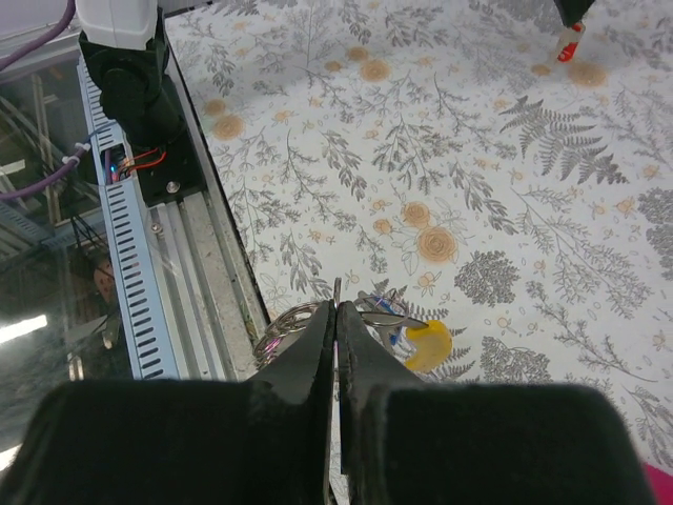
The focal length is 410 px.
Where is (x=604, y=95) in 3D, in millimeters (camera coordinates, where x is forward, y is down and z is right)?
(492, -196, 319)

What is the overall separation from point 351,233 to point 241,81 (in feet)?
0.89

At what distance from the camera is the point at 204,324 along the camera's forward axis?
39.6cm

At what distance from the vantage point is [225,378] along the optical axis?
14.66 inches

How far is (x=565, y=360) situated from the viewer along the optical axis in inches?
14.20

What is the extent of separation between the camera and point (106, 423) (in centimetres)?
3.2

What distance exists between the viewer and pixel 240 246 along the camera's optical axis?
1.418ft

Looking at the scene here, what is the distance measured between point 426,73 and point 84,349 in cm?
50.0

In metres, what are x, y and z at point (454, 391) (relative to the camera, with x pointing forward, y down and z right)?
(0.034, 0.011, 0.009)

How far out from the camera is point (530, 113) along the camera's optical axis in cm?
48.6

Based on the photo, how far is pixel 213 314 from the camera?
1.312 feet

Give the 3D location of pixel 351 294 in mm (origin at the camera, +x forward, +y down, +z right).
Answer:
(401, 36, 11)

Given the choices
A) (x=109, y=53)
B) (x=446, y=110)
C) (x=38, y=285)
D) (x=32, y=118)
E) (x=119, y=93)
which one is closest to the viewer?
(x=109, y=53)

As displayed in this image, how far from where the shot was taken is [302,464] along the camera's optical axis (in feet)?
0.18

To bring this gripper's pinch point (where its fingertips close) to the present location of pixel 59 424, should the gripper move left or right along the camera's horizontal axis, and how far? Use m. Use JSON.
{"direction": "left", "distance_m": 0.022}

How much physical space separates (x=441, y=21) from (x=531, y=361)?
1.537 feet

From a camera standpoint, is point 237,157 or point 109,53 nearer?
point 109,53

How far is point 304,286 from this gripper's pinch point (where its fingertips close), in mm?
260

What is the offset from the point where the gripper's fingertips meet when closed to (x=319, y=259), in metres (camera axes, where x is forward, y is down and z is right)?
(0.269, -0.016, -0.021)

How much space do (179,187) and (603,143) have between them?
0.48 metres

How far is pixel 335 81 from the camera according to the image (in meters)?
0.53

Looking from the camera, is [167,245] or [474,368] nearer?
[474,368]

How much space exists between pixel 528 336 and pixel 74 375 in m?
0.42

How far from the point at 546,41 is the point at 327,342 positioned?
0.60 metres

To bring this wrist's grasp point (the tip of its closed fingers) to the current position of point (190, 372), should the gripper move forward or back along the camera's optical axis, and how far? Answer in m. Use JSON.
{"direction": "forward", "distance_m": 0.226}

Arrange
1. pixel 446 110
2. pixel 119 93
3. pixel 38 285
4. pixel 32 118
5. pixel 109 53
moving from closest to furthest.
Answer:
pixel 109 53 → pixel 119 93 → pixel 38 285 → pixel 446 110 → pixel 32 118

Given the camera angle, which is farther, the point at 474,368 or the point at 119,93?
the point at 119,93
